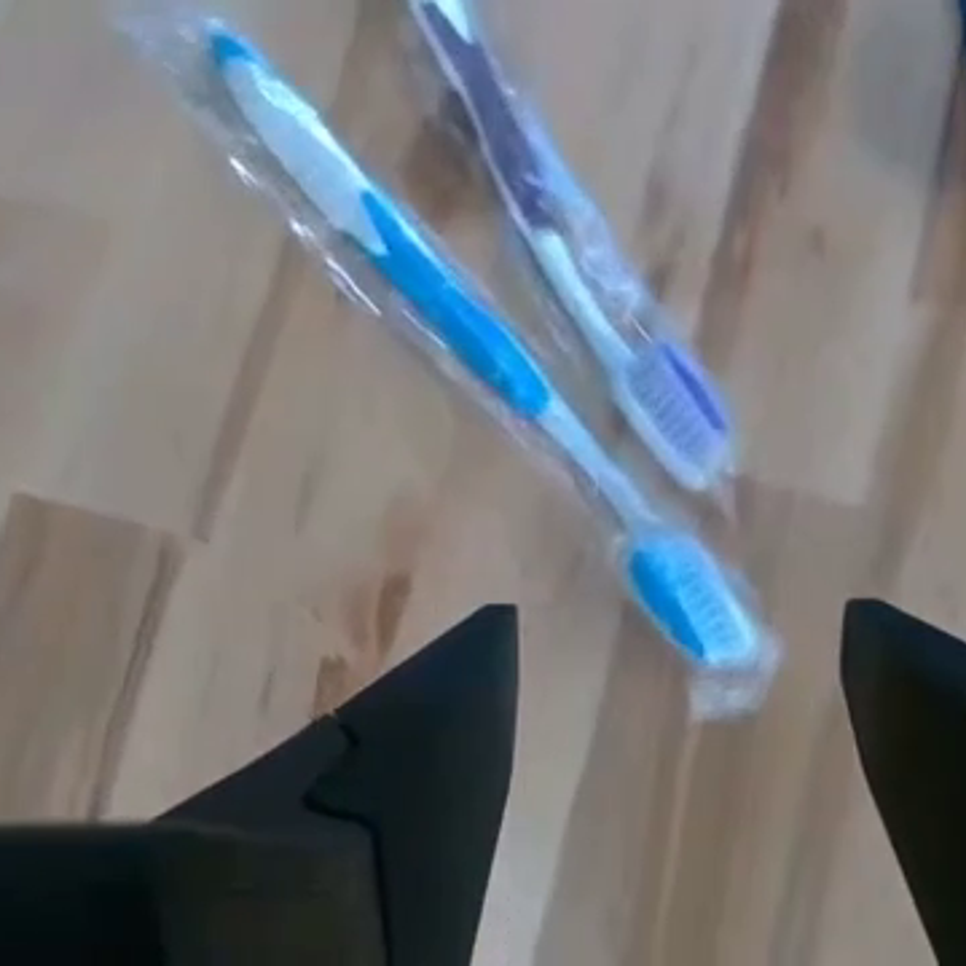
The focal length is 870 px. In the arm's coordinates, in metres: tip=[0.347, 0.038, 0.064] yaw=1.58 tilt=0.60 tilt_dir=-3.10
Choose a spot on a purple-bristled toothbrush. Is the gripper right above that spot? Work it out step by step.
Purple-bristled toothbrush: at (669, 403)
Going straight down, the gripper lands at: (674, 653)
Gap right in the picture: about -0.001 m
Gap up in the picture: about 0.052 m
Picture right, in the arm's axes = (cos(yaw), sin(yaw)) = (cos(1.58), sin(1.58)) = (-0.009, 1.000)
Picture up, in the arm's axes = (-sin(yaw), cos(yaw)) = (-1.000, -0.009)
Move = gap right * picture right + gap up * picture up = -0.001 * (-0.009, 1.000) + 0.052 * (-1.000, -0.009) = (-0.052, -0.001) m
New position = tip + move = (0.347, 0.038) + (-0.052, -0.001) = (0.295, 0.037) m
Length of the move = sqrt((-0.052)^2 + (-0.001)^2) = 0.052 m
Lined up (within 0.02 m)? 0.052 >= 0.02, so no
